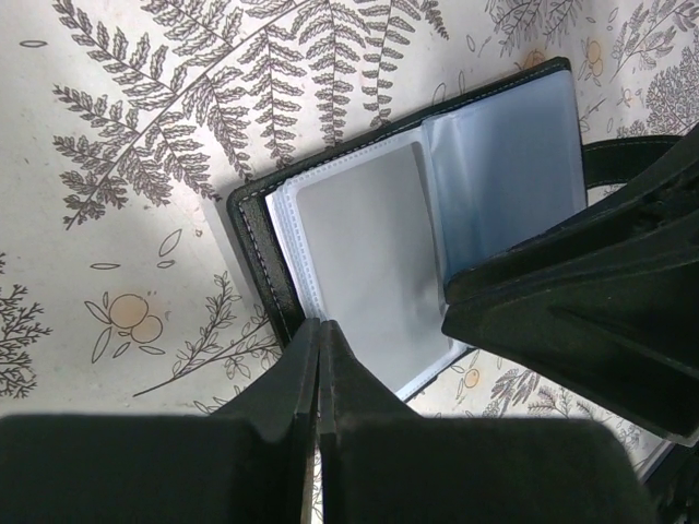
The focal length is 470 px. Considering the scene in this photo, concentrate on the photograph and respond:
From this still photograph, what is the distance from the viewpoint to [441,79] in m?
0.17

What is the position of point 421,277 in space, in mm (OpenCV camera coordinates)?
(26, 6, 177)

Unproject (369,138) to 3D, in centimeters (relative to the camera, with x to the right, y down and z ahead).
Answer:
(0.6, -4.1, 15.6)

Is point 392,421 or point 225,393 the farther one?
point 225,393

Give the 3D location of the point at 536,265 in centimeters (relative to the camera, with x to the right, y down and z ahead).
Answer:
(6.7, 0.1, 17.2)

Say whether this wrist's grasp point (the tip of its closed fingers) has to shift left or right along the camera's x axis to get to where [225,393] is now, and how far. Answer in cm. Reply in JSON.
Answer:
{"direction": "left", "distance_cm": 3.0}

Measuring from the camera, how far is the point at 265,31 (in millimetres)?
135

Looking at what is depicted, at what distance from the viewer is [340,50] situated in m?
0.15

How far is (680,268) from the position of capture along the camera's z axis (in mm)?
135

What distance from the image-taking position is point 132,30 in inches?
4.57

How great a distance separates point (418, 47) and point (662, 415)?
0.14 metres

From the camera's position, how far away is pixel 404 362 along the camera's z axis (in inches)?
7.13

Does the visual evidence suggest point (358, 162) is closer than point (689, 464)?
Yes

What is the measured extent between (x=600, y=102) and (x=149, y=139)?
0.691 feet

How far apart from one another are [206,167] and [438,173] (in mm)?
82

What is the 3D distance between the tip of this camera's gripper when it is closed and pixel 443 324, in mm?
45

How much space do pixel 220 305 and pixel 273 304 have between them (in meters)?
0.02

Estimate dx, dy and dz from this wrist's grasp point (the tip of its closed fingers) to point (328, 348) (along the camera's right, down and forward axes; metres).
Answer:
(0.004, 0.001, -0.035)

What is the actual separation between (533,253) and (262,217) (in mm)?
98

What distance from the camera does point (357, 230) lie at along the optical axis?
0.16 metres

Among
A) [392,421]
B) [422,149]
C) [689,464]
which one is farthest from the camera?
[689,464]

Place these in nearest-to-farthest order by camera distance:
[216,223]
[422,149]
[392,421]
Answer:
[392,421], [216,223], [422,149]

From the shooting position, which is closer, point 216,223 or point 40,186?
point 40,186

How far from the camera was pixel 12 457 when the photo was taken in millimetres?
30

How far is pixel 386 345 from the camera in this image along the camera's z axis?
0.17 m

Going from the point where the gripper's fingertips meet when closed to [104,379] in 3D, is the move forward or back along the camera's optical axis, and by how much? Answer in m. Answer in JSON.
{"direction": "back", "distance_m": 0.023}

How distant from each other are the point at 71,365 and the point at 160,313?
0.085 feet
